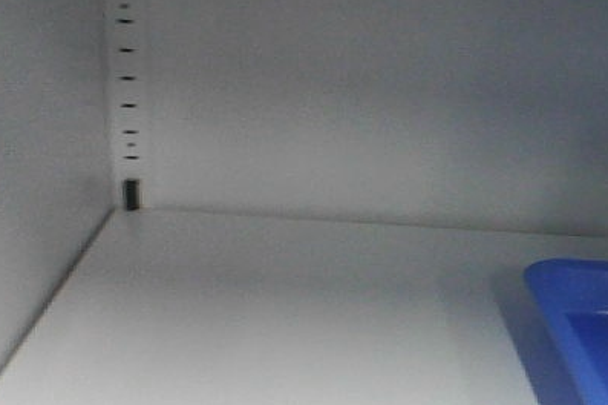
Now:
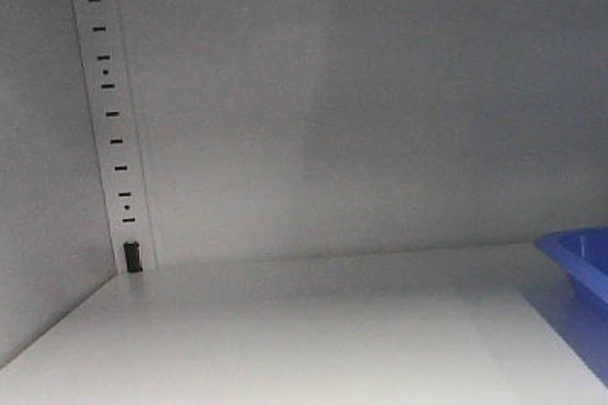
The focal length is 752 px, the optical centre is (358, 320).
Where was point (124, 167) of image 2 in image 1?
[132, 105]
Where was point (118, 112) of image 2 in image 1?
[132, 49]
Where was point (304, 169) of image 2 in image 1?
[310, 130]
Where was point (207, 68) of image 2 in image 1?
[227, 14]
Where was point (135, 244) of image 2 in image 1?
[136, 182]
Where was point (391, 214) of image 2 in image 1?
[388, 185]
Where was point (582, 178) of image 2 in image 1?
[575, 178]
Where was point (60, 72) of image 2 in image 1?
[78, 12]
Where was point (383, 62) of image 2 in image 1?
[406, 36]
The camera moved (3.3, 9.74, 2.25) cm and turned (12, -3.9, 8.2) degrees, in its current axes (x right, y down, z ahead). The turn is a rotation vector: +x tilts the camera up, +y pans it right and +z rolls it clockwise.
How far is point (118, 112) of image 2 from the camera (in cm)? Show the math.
Same point in image 1: (132, 49)
Lens distortion: small
With the camera's turn undone = (132, 49) rotated by (-12, 3.9, -8.2) degrees = (173, 248)
Shift in y = 248 - 112 = 136 px
Pixels from centre = 248 - 320 = -72 px
Depth = (focal length × move down - pixels from centre × move ahead) / shift = (752 × 9.74 - (-72) × 2.25) / 136 = (7324.48 - (-162)) / 136 = 7486.48 / 136 = 55.0 cm
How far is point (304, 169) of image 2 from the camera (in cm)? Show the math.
Same point in image 1: (310, 130)
Lens distortion: small
With the camera's turn undone = (310, 130) rotated by (-12, 3.9, -8.2) degrees = (347, 296)
Shift in y = 296 - 169 = 127 px
Pixels from centre = 296 - 320 = -24 px
Depth = (focal length × move down - pixels from centre × move ahead) / shift = (752 × 9.74 - (-24) × 2.25) / 127 = (7324.48 - (-54)) / 127 = 7378.48 / 127 = 58.1 cm
